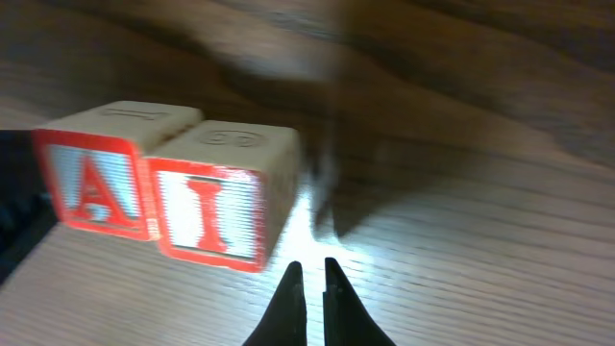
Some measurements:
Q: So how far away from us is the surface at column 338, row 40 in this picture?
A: 8.0 cm
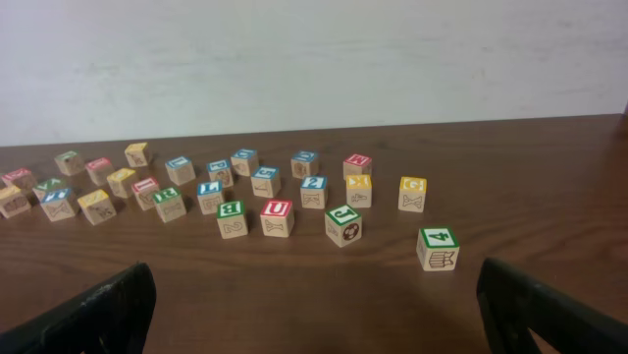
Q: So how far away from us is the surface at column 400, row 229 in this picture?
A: 36.4 cm
